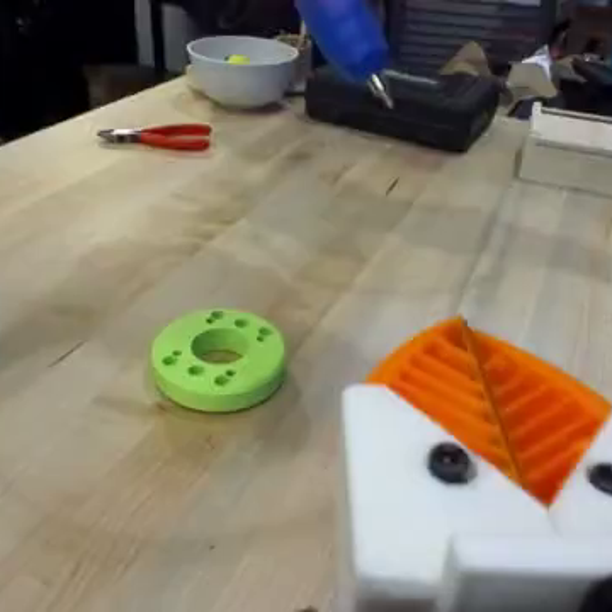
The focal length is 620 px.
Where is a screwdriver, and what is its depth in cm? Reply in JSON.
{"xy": [344, 34], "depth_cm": 42.0}
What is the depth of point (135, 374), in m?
0.41
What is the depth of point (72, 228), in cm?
56.3
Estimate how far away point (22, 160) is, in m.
0.68
